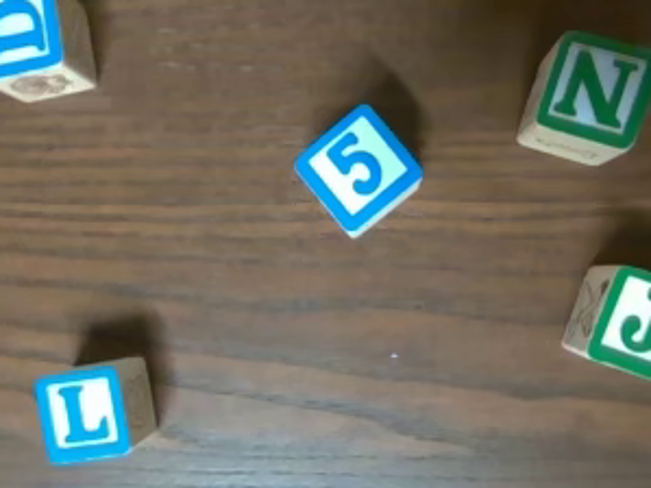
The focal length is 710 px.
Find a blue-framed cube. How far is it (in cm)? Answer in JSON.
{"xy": [360, 171], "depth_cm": 22.0}
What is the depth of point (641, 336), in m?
0.211
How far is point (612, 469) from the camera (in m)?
0.245
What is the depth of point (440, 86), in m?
0.243
